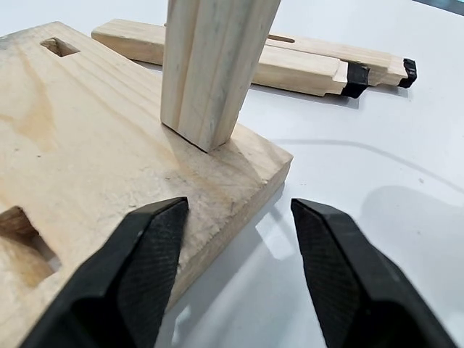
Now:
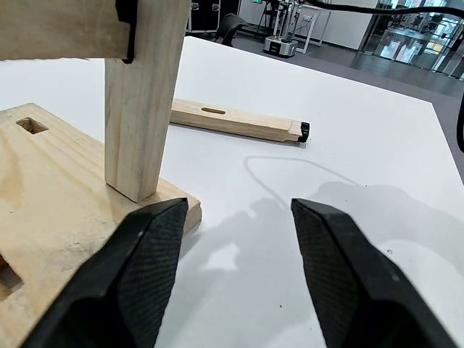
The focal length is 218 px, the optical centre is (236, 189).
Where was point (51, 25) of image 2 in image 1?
out of view
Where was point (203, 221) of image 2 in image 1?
[287, 183]
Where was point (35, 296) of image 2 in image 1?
hidden
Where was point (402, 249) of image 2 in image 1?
out of view
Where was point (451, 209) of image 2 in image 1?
out of view
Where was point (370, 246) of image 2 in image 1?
on the gripper
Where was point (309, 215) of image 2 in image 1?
on the gripper
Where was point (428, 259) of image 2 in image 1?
out of view
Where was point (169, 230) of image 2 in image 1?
on the gripper
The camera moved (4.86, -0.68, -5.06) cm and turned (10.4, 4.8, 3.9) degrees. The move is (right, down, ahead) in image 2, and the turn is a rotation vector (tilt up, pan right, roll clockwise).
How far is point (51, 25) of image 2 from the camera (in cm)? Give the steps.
Match in image 1: out of view, so can't triangulate
Depth: about 7.6 cm
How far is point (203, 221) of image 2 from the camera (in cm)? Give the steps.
Match in image 1: (287, 183)
Lens distortion: small
Corrected for the turn = (287, 183) rotated by (-10.4, -4.8, -3.9) degrees = (269, 220)
Shift in x = 269 - 203 = 66 px
Pixels from centre = 269 - 236 = 33 px
Depth = (focal length * move right - pixels from centre * move ahead) / shift = (218 * 4.86 - 33 * (-5.06)) / 66 = (1059.48 - (-166.98)) / 66 = 1226.46 / 66 = 18.6 cm
